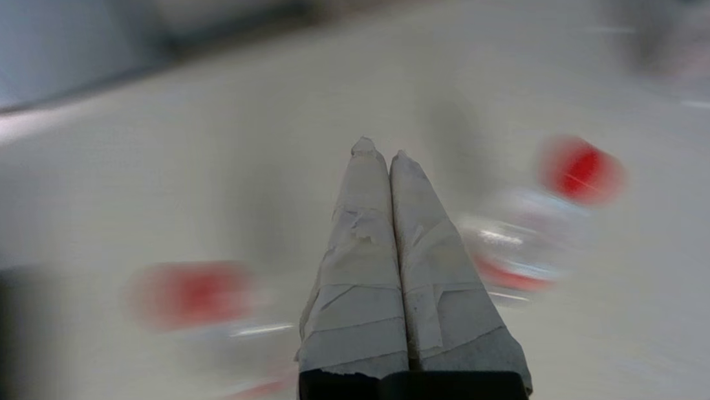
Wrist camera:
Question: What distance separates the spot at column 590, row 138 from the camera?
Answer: 19.2 in

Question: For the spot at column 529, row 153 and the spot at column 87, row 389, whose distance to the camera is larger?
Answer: the spot at column 529, row 153

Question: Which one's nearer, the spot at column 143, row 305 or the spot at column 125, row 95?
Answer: the spot at column 143, row 305

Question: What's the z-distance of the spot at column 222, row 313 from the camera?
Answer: 15.1 in

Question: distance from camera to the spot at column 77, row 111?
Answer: 19.8 in

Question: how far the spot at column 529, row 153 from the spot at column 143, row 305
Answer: 17.2 in

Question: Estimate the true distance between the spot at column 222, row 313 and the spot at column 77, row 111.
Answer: 13.0 in

